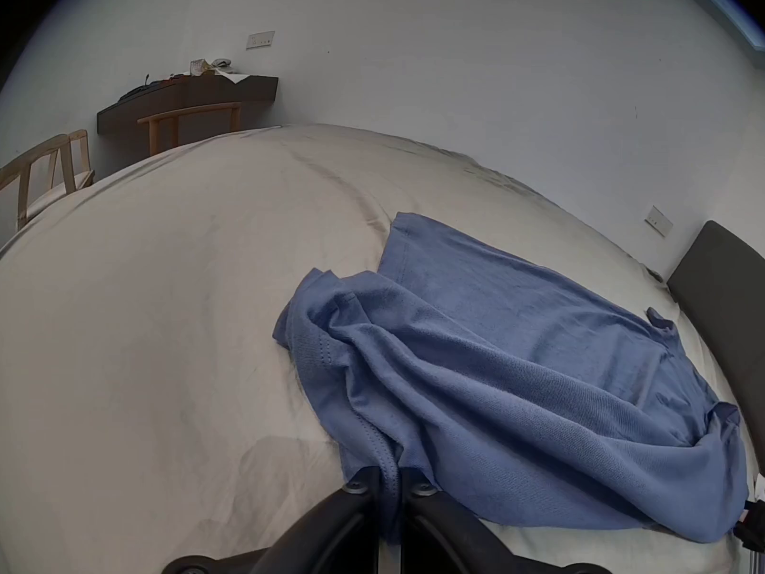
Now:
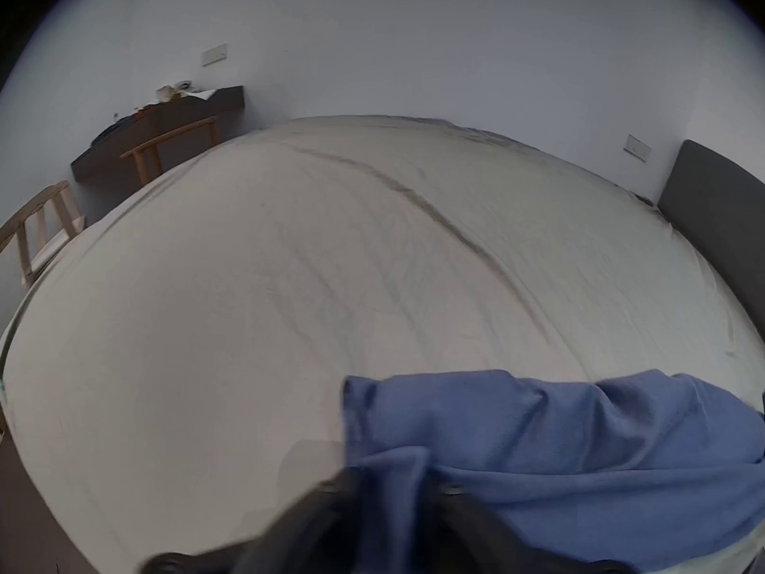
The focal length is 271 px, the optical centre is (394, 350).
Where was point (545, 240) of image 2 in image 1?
[545, 327]
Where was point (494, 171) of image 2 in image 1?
[504, 222]
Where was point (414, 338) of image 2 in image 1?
[291, 486]
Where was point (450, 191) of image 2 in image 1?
[441, 239]
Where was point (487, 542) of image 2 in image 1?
on the gripper
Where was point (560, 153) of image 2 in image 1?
[579, 213]
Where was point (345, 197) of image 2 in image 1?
[304, 225]
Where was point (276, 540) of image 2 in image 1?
on the gripper
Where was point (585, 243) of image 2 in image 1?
[593, 333]
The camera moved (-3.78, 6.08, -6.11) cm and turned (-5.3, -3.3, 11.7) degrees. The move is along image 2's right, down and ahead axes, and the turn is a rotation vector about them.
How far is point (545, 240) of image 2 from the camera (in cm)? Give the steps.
Same point in image 1: (545, 327)
Lens distortion: too large to triangulate
Estimated depth ~ 27.1 cm
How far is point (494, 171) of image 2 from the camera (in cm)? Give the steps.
Same point in image 1: (504, 222)
Lens distortion: too large to triangulate
Estimated depth ~ 44.2 cm
